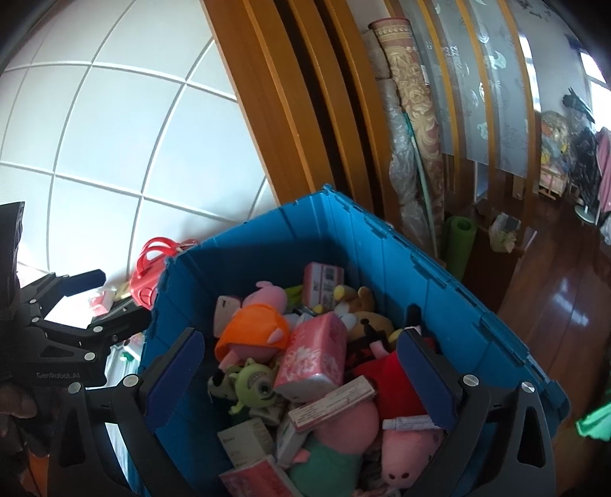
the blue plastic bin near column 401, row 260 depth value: 0.288 m
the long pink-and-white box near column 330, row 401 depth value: 0.235 m
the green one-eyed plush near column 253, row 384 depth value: 0.293 m
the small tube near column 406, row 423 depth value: 0.184 m
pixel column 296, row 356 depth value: 0.300 m
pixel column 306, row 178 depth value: 0.784 m
